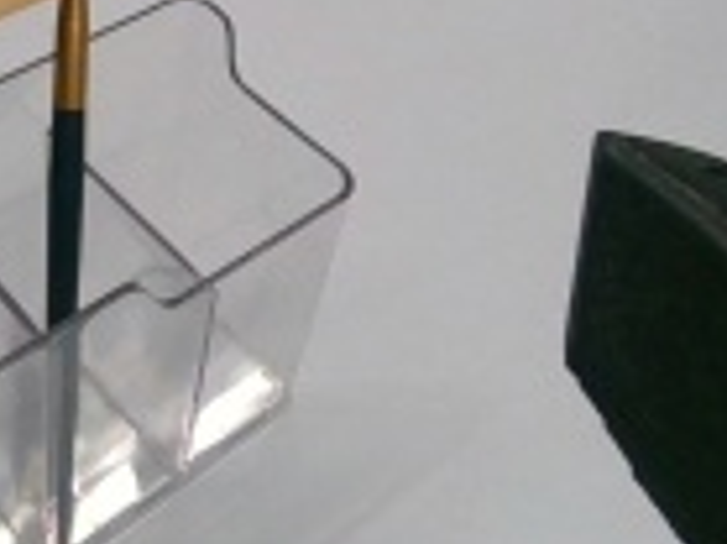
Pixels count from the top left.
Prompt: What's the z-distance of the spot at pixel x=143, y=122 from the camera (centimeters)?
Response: 27.4

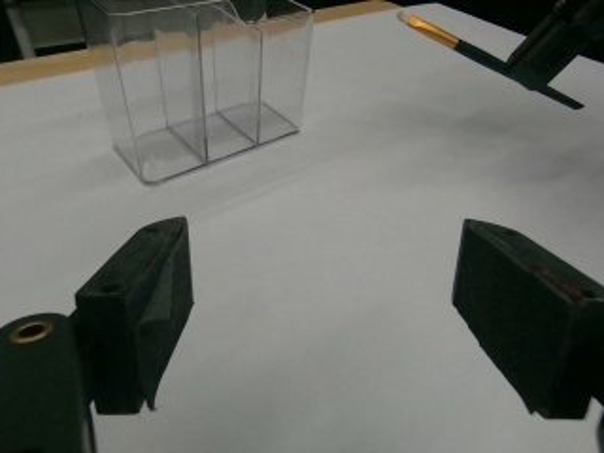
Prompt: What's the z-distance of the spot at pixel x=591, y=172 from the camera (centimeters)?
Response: 32.0

